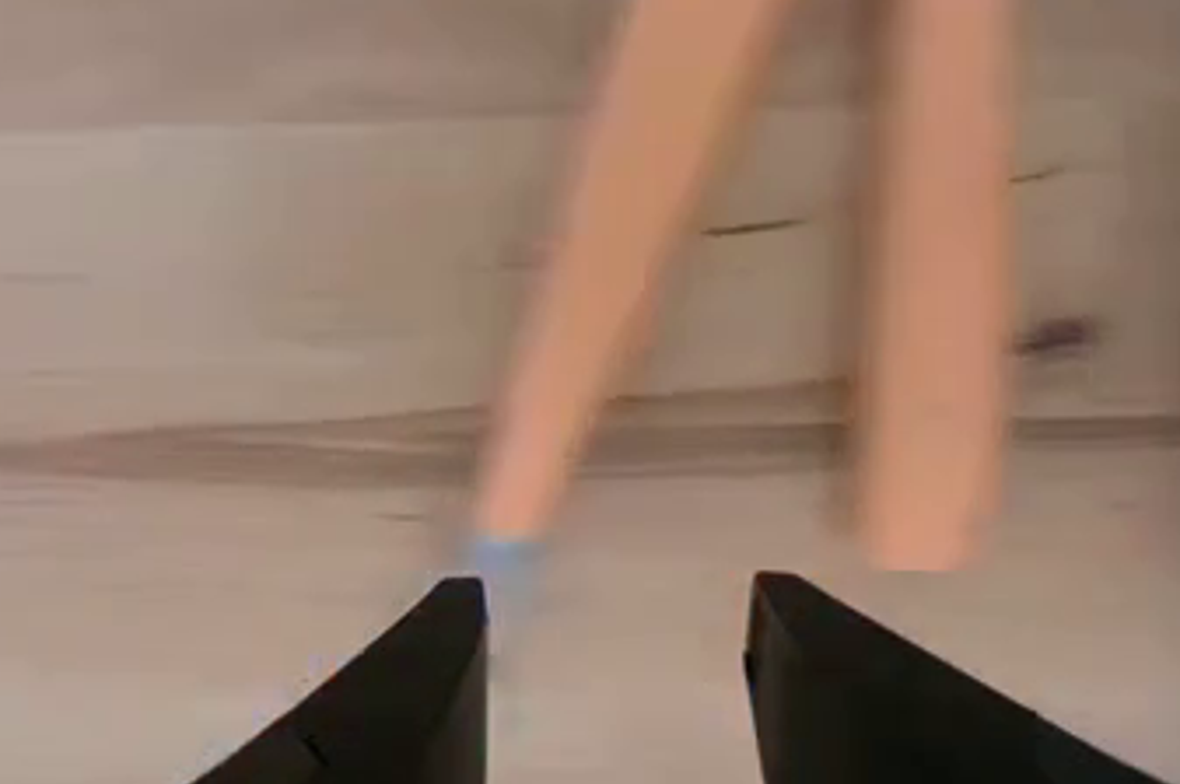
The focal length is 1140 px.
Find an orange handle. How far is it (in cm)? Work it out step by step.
Position in the image: (940, 292)
Edges: (879, 174), (1005, 181)
Apparent span = √((1005 - 879)² + (181 - 174)²) = 126 px
Physical span ≈ 1.6 cm
Distance from the camera = focal length · physical span / apparent span = 1140 · 1.6 / 126 = 14.5 cm
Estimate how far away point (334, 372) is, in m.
0.171
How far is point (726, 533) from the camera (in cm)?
17.7
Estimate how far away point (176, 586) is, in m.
0.185
